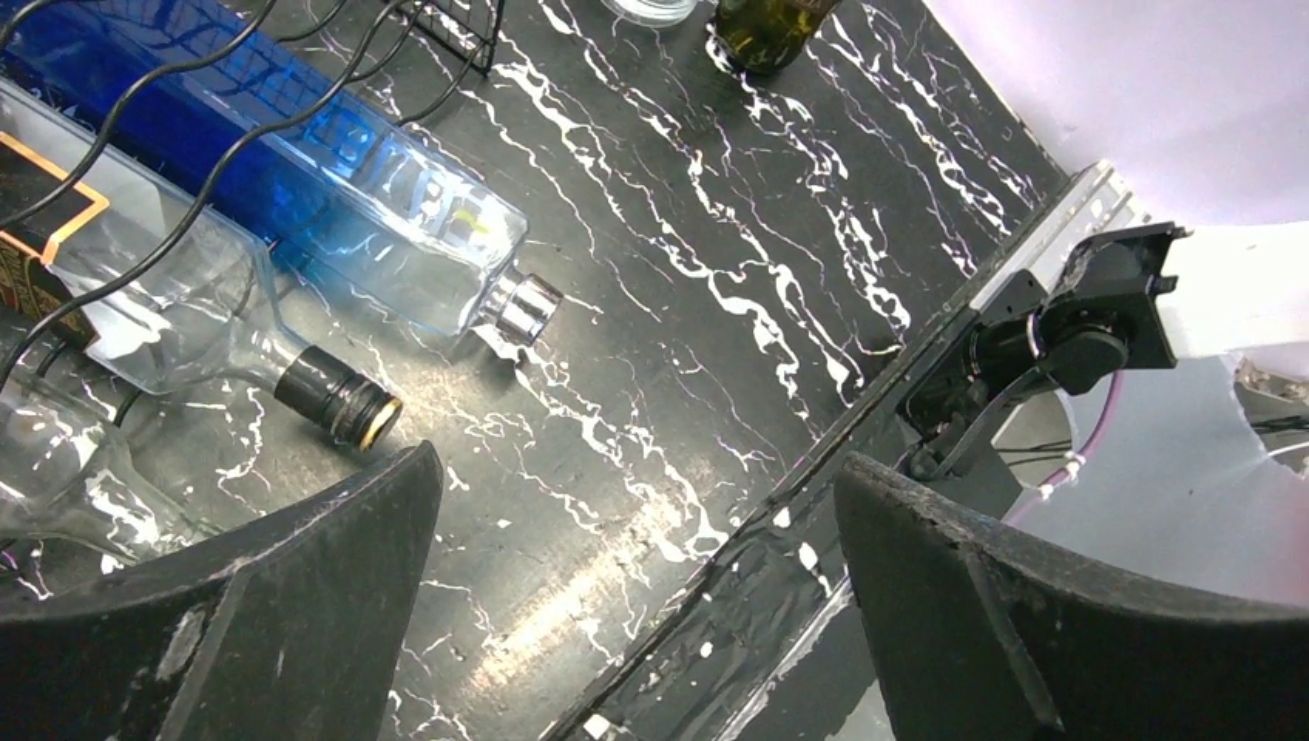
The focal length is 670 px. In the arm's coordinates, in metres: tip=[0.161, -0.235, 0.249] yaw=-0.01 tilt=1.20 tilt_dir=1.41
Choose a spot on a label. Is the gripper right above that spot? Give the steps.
Label: at (34, 292)
Where the gripper would land: (474, 526)
Error right in the image ≈ -0.189 m
Error up in the image ≈ 0.081 m
Image right, in the arm's axes = (cos(yaw), sin(yaw)) = (cos(-0.01), sin(-0.01)) = (1.000, -0.010)
Image up, in the arm's axes = (-sin(yaw), cos(yaw)) = (0.010, 1.000)
Move = error right × image right + error up × image up = -0.189 × (1.000, -0.010) + 0.081 × (0.010, 1.000) = (-0.188, 0.083) m
New position = tip + move = (0.161, -0.235) + (-0.188, 0.083) = (-0.027, -0.152) m
Length of the move = √((-0.188)² + 0.083²) = 0.206 m
Lined up (within 0.02 m)? 0.206 ≥ 0.02, so no
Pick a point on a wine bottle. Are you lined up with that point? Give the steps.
Wine bottle: at (766, 30)
Where the gripper would land: (474, 526)
Error right in the image ≈ 0.172 m
Error up in the image ≈ 0.352 m
Image right, in the arm's axes = (cos(yaw), sin(yaw)) = (cos(-0.01), sin(-0.01)) = (1.000, -0.010)
Image up, in the arm's axes = (-sin(yaw), cos(yaw)) = (0.010, 1.000)
Move = error right × image right + error up × image up = 0.172 × (1.000, -0.010) + 0.352 × (0.010, 1.000) = (0.176, 0.350) m
New position = tip + move = (0.161, -0.235) + (0.176, 0.350) = (0.337, 0.115) m
Length of the move = √(0.176² + 0.350²) = 0.392 m
Lined up (within 0.02 m)? 0.392 ≥ 0.02, so no
